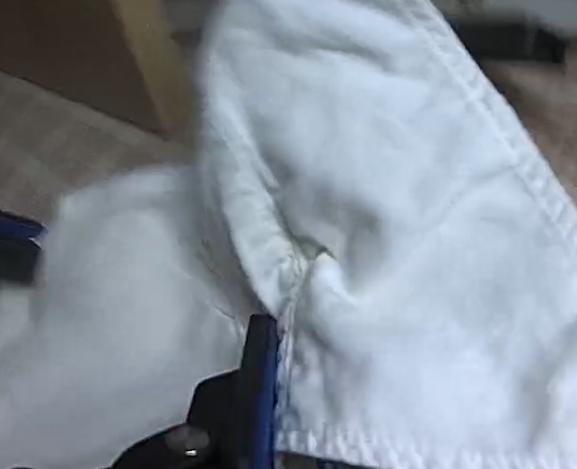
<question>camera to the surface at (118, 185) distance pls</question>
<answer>18.6 centimetres, roughly.</answer>
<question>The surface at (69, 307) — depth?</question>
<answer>I'd say 16.6 centimetres.</answer>
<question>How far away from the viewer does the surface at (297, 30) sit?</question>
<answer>It's about 13.5 centimetres away.</answer>
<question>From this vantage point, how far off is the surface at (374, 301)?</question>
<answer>The depth is 10.6 centimetres.</answer>
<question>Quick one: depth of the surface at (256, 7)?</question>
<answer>The camera is 13.9 centimetres from the surface at (256, 7).</answer>
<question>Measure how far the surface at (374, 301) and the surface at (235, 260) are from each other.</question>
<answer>It's about 4.2 centimetres.</answer>
